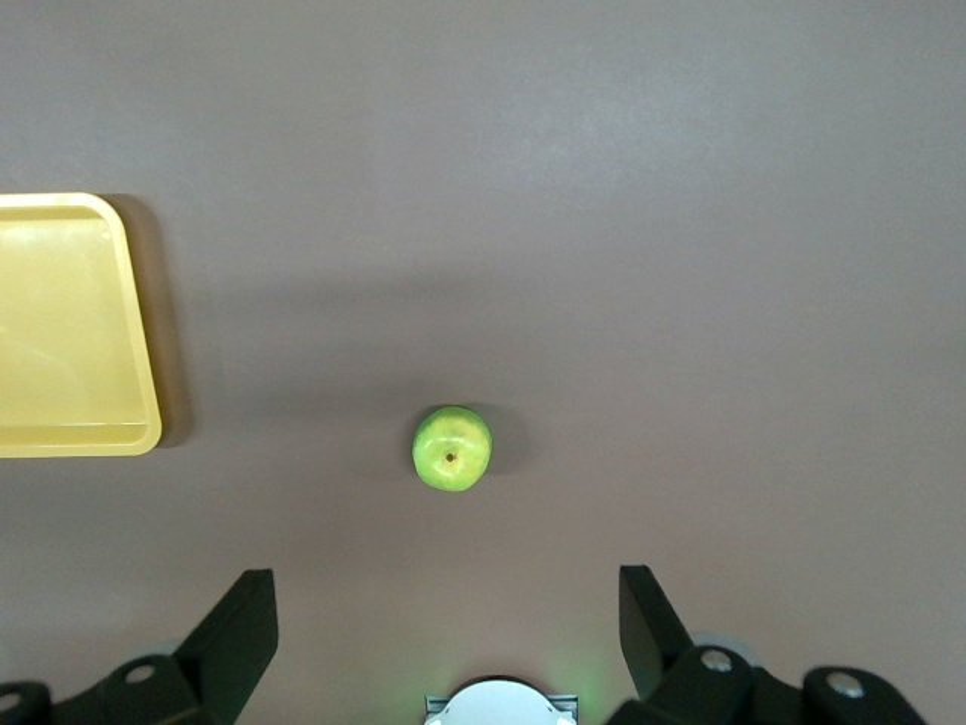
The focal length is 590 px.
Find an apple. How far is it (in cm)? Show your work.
Location: (452, 447)
Endpoints: (440, 490), (463, 407)
Size in pixels = sqrt((463 - 440)^2 + (490 - 407)^2) = 86 px
Real size ≈ 8.3 cm
Distance = focal length * real size / size in pixels = 590 * 8.3 / 86 = 56.9 cm
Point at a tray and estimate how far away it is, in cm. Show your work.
Location: (62, 334)
Endpoints: (81, 194), (81, 455)
Size in pixels = 455 - 194 = 261 px
Real size ≈ 26.6 cm
Distance = focal length * real size / size in pixels = 590 * 26.6 / 261 = 60.1 cm
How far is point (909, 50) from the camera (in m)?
0.51
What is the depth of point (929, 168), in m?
0.53
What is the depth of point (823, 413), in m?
0.60
